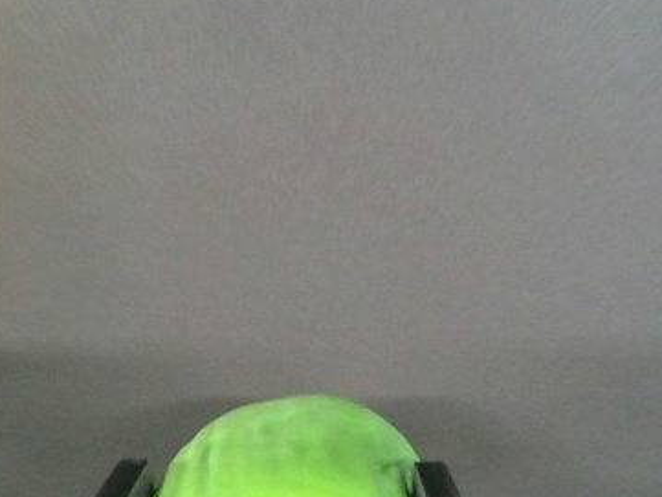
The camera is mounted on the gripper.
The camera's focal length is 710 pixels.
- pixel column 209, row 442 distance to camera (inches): 5.7
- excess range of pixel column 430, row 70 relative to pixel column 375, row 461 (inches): 2.4
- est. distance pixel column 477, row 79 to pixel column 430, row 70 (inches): 0.6
